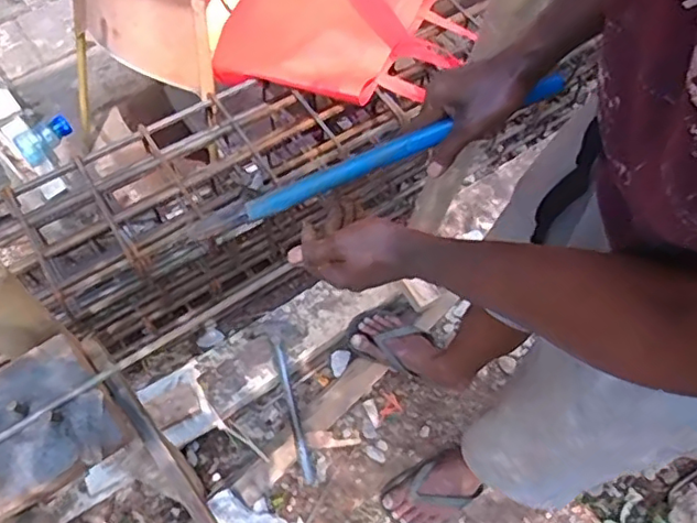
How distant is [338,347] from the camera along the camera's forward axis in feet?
4.454

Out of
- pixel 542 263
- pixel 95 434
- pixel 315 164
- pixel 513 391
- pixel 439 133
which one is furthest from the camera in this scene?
pixel 315 164

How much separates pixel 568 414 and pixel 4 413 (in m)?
0.545

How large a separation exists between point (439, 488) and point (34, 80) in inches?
54.79

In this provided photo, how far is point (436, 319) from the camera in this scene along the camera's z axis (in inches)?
54.92

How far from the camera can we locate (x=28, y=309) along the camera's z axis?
0.640 metres

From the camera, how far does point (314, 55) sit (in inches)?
43.38

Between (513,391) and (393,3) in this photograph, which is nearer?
(513,391)

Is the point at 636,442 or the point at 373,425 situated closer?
the point at 636,442

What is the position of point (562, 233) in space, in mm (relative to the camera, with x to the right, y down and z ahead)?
(222, -29, 671)

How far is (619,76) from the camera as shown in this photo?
39.1 cm

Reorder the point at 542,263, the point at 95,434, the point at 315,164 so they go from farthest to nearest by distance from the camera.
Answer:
the point at 315,164 > the point at 95,434 > the point at 542,263

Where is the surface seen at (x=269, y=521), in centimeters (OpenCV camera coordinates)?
(-14.7, 48.1, 118.8)

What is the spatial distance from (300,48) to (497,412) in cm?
70.1

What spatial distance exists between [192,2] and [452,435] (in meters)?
0.951

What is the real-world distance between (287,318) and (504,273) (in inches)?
34.89

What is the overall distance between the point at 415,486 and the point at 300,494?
223mm

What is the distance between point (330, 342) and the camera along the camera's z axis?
52.51 inches

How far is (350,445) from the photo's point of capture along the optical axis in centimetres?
128.3

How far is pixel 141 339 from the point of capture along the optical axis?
3.857 ft

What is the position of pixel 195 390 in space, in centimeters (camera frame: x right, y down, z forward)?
(-29.9, 25.1, 123.7)

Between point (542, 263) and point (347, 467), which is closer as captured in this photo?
point (542, 263)

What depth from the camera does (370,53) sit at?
3.639 ft
